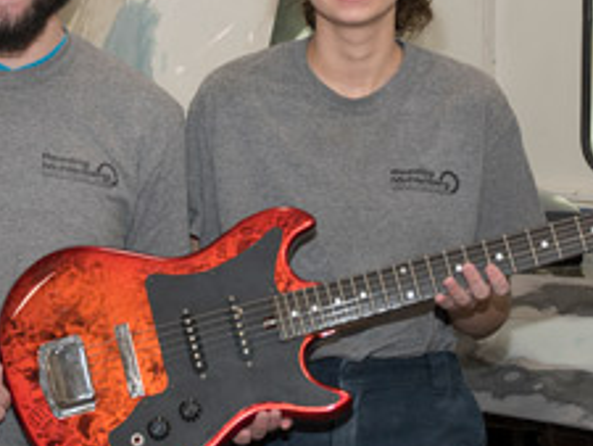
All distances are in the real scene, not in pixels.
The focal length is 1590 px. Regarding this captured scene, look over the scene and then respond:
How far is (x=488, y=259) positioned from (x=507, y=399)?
192 centimetres

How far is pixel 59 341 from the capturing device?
92.2 inches

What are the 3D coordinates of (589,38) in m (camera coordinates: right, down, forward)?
(0.97, -0.61, 5.21)

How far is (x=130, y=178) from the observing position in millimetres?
2386

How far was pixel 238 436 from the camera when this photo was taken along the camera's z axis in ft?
8.11

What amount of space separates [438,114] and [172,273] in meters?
0.50

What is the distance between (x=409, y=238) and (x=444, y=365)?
0.22 m

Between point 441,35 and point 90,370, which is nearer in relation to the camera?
point 90,370

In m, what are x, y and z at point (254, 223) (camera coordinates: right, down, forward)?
(-0.07, 0.00, 2.49)

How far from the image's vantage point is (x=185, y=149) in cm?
259

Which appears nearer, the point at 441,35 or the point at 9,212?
the point at 9,212

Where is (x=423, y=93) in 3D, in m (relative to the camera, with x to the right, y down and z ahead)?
(0.21, -0.21, 2.58)

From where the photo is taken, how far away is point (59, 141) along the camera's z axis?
2.31 metres

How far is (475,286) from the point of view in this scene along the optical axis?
2.48m

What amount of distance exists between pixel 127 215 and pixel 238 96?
0.31 meters

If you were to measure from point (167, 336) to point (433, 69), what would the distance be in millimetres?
620

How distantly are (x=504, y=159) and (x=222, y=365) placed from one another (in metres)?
0.58

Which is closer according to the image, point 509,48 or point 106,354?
point 106,354

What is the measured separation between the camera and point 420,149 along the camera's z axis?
100 inches

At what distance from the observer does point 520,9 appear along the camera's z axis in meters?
5.32

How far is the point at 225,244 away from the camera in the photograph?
2.49 m
